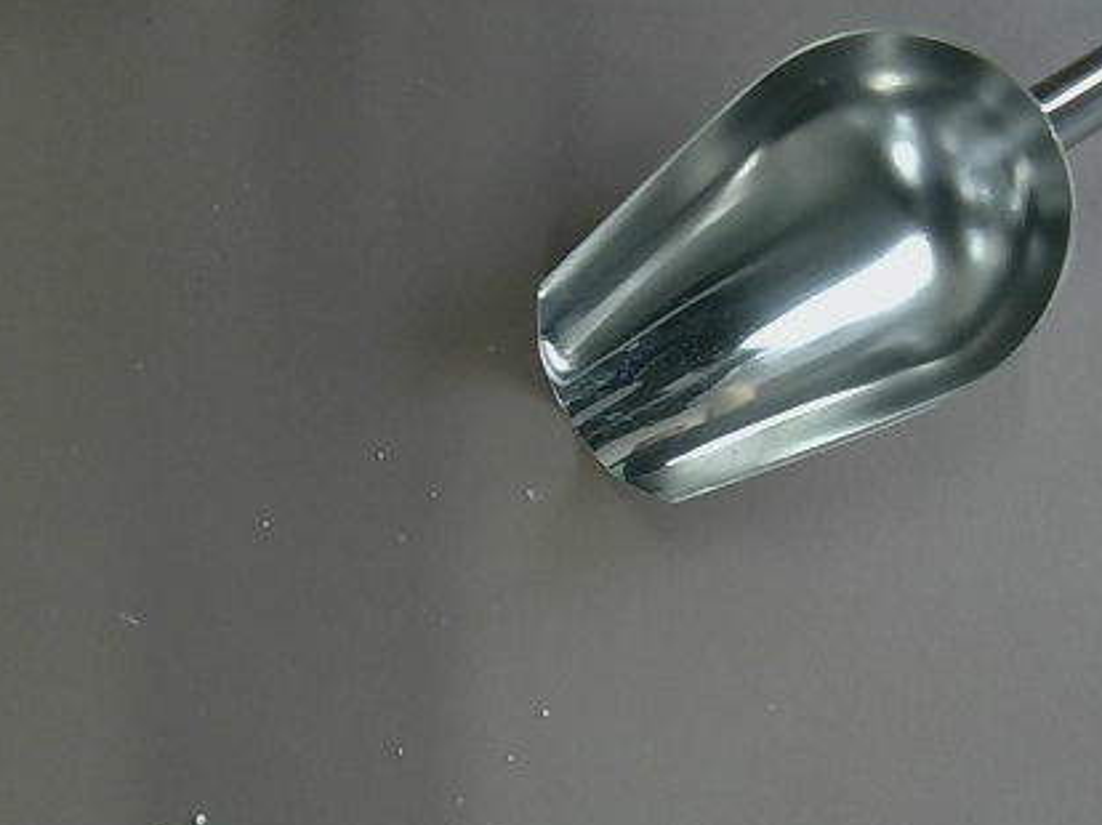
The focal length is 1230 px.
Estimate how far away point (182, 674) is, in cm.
34.9
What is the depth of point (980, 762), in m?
0.358
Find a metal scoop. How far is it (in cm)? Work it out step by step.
Position in the image: (807, 296)
Edges: (876, 32), (1058, 282)
Size in the image = √((1058 - 876)² + (282 - 32)²) = 309 px
True size ≈ 8.0 cm
Distance from the camera = focal length × true size / size in the image = 1230 × 8.0 / 309 = 31.8 cm
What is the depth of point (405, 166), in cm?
34.8
